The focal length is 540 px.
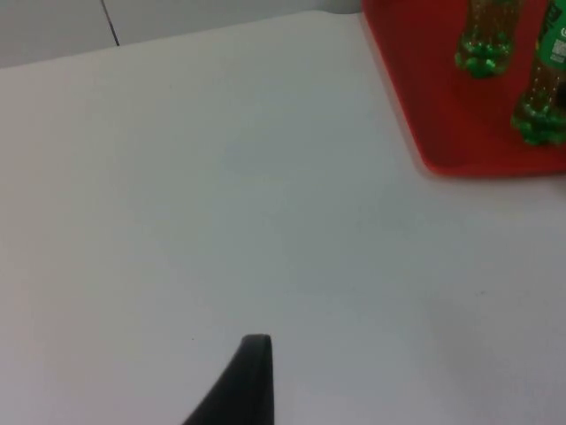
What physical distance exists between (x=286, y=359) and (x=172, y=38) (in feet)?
1.575

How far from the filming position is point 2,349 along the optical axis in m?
0.438

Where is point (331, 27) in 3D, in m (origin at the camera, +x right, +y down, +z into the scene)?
(0.058, -0.252, 0.705)

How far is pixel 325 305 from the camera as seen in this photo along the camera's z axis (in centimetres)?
44.4

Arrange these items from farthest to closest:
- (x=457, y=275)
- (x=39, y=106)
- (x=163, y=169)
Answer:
(x=39, y=106)
(x=163, y=169)
(x=457, y=275)

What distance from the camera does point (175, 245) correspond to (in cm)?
49.4

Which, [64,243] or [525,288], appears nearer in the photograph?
[525,288]

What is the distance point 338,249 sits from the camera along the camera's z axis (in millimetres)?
480

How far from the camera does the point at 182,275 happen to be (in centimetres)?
47.3

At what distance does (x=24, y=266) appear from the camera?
0.491 meters

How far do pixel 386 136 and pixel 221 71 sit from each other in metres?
0.226

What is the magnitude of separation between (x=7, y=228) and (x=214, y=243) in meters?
0.202

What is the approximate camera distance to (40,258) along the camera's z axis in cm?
49.5

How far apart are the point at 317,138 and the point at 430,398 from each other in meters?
0.290

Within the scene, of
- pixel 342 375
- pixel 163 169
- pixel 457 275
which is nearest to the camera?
pixel 342 375

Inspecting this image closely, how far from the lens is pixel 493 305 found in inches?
17.14

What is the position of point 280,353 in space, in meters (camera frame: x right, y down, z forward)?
(-0.004, 0.102, 0.420)

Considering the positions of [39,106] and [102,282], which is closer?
[102,282]

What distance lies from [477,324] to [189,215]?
271 millimetres

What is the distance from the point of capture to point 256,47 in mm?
688

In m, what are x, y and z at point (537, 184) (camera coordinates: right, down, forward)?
(0.235, -0.035, 0.513)

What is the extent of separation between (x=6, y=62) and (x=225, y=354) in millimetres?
508

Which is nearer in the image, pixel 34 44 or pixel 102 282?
pixel 102 282
